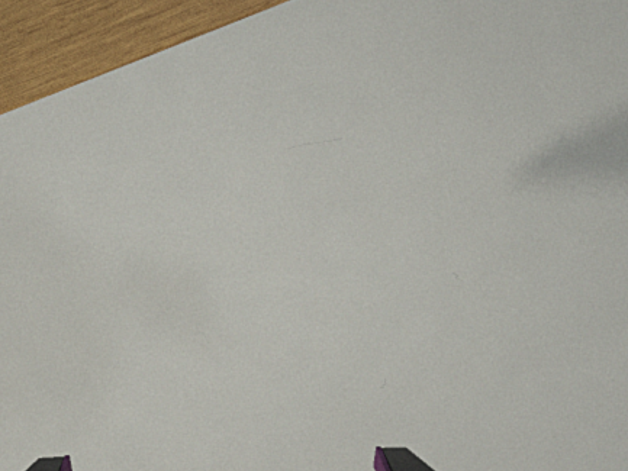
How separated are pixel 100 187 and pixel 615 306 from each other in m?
0.20

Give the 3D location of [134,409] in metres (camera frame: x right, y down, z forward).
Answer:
(-0.066, 0.063, 0.185)

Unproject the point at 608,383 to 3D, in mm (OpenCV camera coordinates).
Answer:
(87, 46, 181)

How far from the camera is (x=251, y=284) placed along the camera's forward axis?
0.671ft

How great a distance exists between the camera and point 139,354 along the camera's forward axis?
195 mm

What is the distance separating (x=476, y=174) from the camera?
0.22m

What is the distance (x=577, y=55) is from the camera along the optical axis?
9.38 inches

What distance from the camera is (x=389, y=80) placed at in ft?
0.79

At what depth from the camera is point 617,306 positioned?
192 millimetres

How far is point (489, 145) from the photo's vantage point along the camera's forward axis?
22.3cm

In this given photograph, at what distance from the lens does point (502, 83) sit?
236 mm

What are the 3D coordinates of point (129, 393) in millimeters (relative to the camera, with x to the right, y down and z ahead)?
(-68, 58, 188)

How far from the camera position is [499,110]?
9.05 inches
